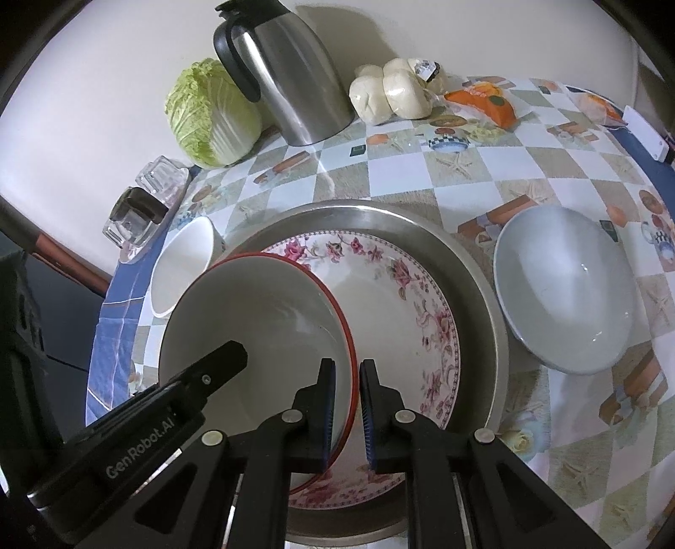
How far is the spot at pixel 540,267 beyond the spot at pixel 354,511 as seen from the camera?

About 4.8 centimetres

What is the distance between the camera and the spot at pixel 179,397?

About 8.1 centimetres

How far is the spot at pixel 469,178 from where the picture was taken?

About 22.1 centimetres

Depth to the spot at pixel 149,254, please.

About 40.2 centimetres

Quick one: depth of the spot at pixel 239,376?

About 15.4 centimetres

